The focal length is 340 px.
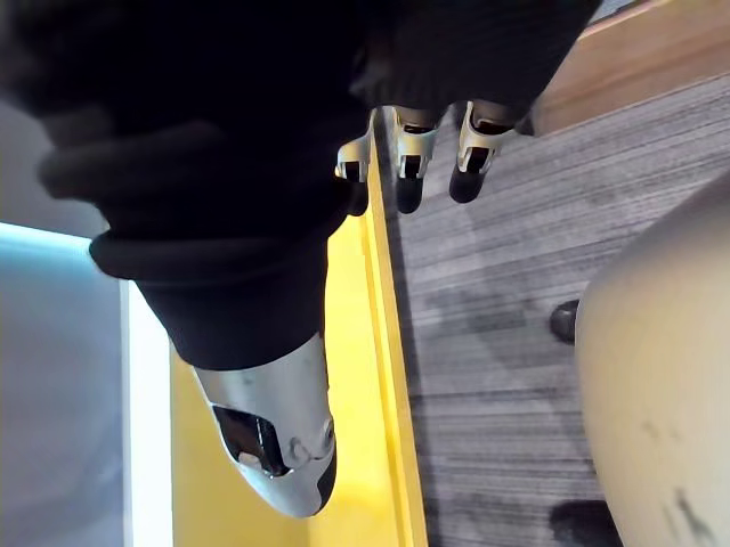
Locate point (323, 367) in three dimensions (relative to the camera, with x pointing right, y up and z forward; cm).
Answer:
(-0.8, -1.9, 8.3)

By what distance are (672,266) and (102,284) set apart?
3.785 ft

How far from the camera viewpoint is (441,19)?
5.4 cm

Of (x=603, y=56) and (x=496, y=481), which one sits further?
(x=496, y=481)

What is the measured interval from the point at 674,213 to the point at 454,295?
518 millimetres

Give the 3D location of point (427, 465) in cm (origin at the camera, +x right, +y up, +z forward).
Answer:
(12.4, -32.1, 62.9)

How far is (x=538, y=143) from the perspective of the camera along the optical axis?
0.605 m

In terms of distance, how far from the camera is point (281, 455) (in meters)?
0.081

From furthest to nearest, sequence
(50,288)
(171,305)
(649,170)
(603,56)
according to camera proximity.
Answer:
(50,288) → (649,170) → (603,56) → (171,305)

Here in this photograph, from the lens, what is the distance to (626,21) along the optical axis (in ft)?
1.236

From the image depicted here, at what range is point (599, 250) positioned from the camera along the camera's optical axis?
543 millimetres

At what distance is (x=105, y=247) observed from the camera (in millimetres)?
58

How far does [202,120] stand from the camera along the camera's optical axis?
46 mm

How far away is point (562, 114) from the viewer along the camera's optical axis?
0.525 meters

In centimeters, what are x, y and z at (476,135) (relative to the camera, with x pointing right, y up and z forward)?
(4.6, 6.0, 13.7)

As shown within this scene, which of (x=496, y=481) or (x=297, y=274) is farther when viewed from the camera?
(x=496, y=481)

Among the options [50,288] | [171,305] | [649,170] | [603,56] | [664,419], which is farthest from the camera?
[50,288]

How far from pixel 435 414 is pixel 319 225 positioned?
63.8 cm

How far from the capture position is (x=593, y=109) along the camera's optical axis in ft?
1.708

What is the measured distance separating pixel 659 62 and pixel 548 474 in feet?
1.944

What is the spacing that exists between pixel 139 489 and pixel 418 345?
0.829 meters

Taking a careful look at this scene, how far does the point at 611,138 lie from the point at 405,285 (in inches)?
16.19

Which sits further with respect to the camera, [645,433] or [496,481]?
[496,481]
